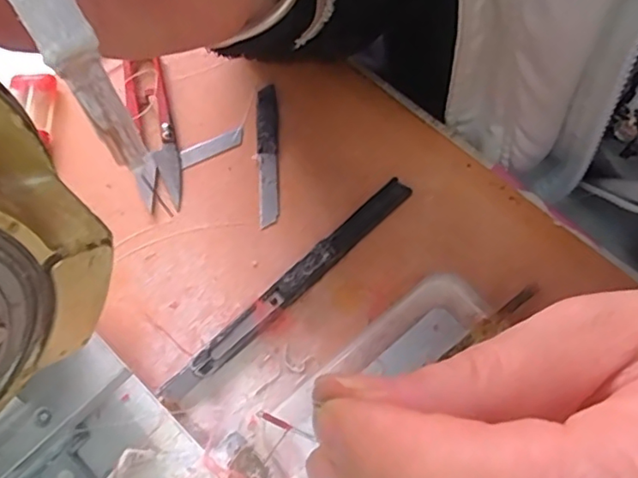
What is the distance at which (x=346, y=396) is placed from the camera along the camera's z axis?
92 mm

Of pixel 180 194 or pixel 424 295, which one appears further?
pixel 180 194

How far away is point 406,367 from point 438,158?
4.23 inches

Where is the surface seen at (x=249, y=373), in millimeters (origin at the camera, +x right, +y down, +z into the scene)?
(-29, 56, 238)

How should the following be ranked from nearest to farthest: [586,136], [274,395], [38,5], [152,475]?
[38,5]
[152,475]
[274,395]
[586,136]

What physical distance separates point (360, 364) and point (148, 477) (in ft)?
0.300

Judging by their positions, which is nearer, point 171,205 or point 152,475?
point 152,475

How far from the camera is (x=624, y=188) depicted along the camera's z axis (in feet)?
0.894

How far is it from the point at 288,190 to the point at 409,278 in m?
0.072

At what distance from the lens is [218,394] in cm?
23.3

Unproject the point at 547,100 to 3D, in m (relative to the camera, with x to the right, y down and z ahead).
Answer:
(0.099, -0.060, 0.248)

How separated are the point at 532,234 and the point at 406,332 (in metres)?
0.078

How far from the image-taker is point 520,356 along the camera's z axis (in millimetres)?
102

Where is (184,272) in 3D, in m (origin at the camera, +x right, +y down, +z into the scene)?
(-0.060, 0.015, 0.257)

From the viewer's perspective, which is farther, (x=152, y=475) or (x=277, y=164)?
(x=277, y=164)

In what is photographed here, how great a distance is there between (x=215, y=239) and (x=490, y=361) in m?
0.183

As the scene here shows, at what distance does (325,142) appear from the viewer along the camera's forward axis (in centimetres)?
28.9

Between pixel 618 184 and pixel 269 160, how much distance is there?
170mm

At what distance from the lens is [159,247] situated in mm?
262

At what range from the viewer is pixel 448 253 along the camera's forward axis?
0.855 ft

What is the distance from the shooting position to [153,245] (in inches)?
10.31

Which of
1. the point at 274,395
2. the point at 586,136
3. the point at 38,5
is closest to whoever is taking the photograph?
the point at 38,5

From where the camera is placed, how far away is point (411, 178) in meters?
0.280
